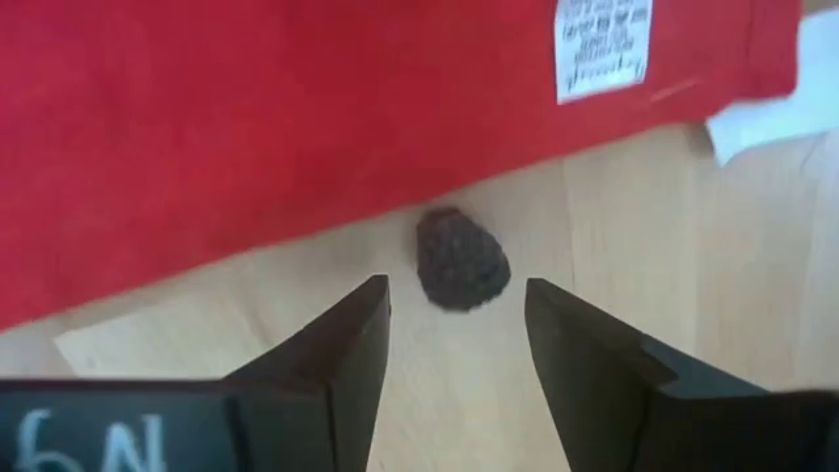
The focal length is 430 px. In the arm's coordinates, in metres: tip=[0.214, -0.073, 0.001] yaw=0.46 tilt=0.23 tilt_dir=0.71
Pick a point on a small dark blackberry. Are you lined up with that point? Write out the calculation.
Small dark blackberry: pixel (464, 266)
Spot straight below the gripper: (454, 301)
Error right in the image ~ 0.004 m
Error up in the image ~ 0.009 m
Image right, in the arm's axes = (cos(yaw), sin(yaw)) = (cos(0.46), sin(0.46)) = (0.896, 0.444)
Image up, in the arm's axes = (-sin(yaw), cos(yaw)) = (-0.444, 0.896)
Move = error right * image right + error up * image up = 0.004 * (0.896, 0.444) + 0.009 * (-0.444, 0.896) = (0.000, 0.010) m
New position = tip + move = (0.214, -0.073) + (0.000, 0.010) = (0.214, -0.063) m
Length of the move = sqrt(0.000**2 + 0.010**2) = 0.010 m
Lined up (within 0.02 m)? 0.010 < 0.02, so yes
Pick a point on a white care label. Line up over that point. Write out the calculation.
White care label: pixel (601, 26)
Spot straight below the gripper: (454, 301)
Error right in the image ~ 0.038 m
Error up in the image ~ 0.068 m
Image right, in the arm's axes = (cos(yaw), sin(yaw)) = (cos(0.46), sin(0.46)) = (0.896, 0.444)
Image up, in the arm's axes = (-sin(yaw), cos(yaw)) = (-0.444, 0.896)
Move = error right * image right + error up * image up = 0.038 * (0.896, 0.444) + 0.068 * (-0.444, 0.896) = (0.004, 0.078) m
New position = tip + move = (0.214, -0.073) + (0.004, 0.078) = (0.218, 0.005) m
Length of the move = sqrt(0.004**2 + 0.078**2) = 0.078 m
Lined up already (within 0.02 m)? 0.078 >= 0.02, so no
